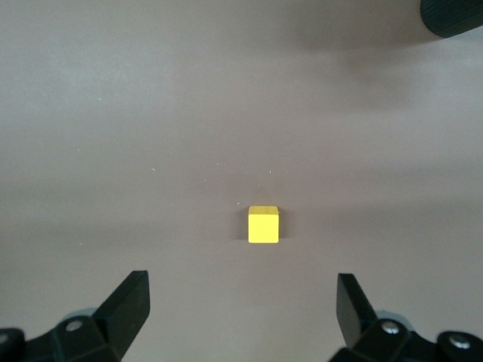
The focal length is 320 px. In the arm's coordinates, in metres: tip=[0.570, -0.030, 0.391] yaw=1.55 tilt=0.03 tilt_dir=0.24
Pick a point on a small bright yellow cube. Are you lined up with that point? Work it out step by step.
Small bright yellow cube: at (263, 217)
Where the gripper would land: (256, 166)
Offset right in the picture ≈ 0.010 m
Offset up in the picture ≈ -0.076 m
Picture right, in the arm's axes = (cos(yaw), sin(yaw)) = (cos(1.55), sin(1.55)) = (0.021, 1.000)
Picture up, in the arm's axes = (-sin(yaw), cos(yaw)) = (-1.000, 0.021)
Move = offset right · picture right + offset up · picture up = 0.010 · (0.021, 1.000) + (-0.076) · (-1.000, 0.021) = (0.076, 0.008) m
New position = tip + move = (0.570, -0.030) + (0.076, 0.008) = (0.646, -0.022) m
Distance to move = √(0.076² + 0.008²) = 0.076 m
Lined up (within 0.02 m)? 0.076 ≥ 0.02, so no
